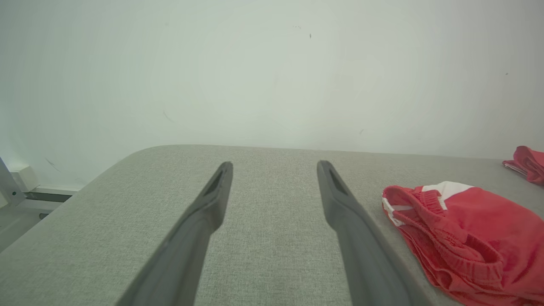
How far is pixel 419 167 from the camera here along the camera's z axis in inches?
16.21

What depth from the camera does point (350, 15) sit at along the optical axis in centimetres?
49.6

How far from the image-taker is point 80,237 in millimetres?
244

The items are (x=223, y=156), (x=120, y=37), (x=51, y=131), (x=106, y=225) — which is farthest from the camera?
(x=51, y=131)

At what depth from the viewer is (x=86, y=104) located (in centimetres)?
60.2

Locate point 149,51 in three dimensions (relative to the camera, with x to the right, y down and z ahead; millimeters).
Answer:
(-326, -293, 538)

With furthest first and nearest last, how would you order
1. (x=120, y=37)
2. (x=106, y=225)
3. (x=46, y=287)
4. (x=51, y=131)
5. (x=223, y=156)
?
(x=51, y=131) → (x=120, y=37) → (x=223, y=156) → (x=106, y=225) → (x=46, y=287)

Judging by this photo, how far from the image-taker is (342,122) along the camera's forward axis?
2.010 ft

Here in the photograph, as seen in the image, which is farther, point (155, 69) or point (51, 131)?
point (51, 131)

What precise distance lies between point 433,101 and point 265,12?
1.726 ft

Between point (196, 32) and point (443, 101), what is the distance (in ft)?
2.34

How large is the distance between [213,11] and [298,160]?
0.43 metres

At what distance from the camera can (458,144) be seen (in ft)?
2.08

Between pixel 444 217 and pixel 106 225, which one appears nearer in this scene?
pixel 444 217

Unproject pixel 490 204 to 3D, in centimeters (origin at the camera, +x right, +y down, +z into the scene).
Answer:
(26.0, 5.1, 23.1)

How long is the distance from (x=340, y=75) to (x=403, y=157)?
0.884ft

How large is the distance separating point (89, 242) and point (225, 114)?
446 mm

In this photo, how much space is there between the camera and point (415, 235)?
233 mm

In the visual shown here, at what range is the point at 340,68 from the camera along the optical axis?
0.55 metres

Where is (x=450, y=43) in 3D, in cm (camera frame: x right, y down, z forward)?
(47.0, -31.0, 51.4)

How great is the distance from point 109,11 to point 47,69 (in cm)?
27.2

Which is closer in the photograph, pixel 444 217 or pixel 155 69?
pixel 444 217

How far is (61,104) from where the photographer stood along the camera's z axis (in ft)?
1.98
